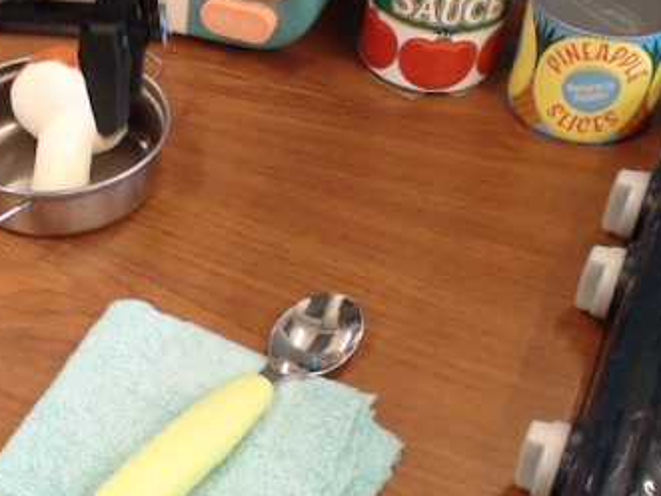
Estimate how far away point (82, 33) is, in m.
0.395
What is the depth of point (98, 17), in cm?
39.3
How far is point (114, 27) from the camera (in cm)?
39.0
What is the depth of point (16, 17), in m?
0.408
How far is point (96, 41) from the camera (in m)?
0.394
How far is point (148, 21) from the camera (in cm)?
39.5
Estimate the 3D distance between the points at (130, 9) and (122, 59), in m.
0.017
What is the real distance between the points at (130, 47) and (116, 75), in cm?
1.1
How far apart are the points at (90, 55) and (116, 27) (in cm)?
1.5
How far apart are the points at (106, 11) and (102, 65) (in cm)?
1.8
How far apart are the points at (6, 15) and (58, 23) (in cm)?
1.8
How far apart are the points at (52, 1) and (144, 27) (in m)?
0.036
